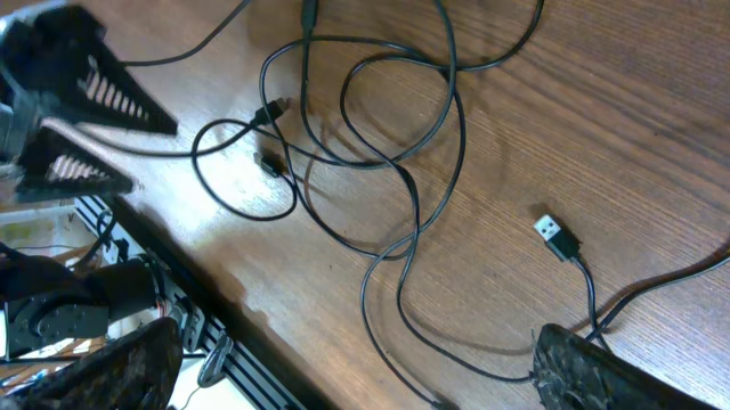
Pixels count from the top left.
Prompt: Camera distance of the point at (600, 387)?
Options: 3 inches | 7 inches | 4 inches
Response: 3 inches

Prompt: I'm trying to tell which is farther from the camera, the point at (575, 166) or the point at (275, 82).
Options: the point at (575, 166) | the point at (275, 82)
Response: the point at (275, 82)

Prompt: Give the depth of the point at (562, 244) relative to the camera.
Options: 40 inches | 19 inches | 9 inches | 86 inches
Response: 9 inches

